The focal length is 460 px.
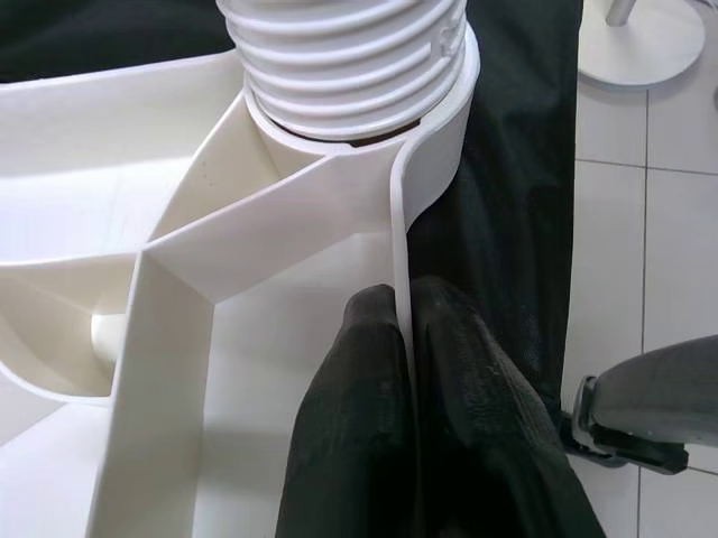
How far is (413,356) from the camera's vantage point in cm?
7.7

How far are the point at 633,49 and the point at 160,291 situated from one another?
1067 mm

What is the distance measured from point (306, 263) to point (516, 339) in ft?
0.226

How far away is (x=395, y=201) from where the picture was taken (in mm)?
106

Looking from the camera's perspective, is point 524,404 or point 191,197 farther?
point 191,197

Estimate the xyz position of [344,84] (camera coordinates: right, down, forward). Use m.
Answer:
(-0.004, -0.041, 0.102)

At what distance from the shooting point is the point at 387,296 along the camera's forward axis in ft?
0.278

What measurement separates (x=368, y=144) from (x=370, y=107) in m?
0.010

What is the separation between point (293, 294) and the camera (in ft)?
0.485

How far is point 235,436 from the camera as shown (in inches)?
5.19

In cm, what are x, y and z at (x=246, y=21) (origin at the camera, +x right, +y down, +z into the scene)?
(-2.3, -5.0, 9.2)

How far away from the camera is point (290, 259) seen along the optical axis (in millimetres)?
147

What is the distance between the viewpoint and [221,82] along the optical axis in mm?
154

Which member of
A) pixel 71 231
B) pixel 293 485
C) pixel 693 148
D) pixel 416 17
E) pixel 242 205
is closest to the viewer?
pixel 293 485

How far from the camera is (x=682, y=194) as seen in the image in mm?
844

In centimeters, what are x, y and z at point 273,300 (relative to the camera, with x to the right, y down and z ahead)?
(-2.9, 1.1, 14.8)

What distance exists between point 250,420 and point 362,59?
10.1 cm

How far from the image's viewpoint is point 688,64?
86.3cm

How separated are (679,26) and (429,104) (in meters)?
1.075

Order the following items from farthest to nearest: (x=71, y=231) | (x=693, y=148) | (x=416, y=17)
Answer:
(x=693, y=148)
(x=71, y=231)
(x=416, y=17)

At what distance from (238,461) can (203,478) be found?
0.039 feet

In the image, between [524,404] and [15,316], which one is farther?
[15,316]

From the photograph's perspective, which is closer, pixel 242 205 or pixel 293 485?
pixel 293 485
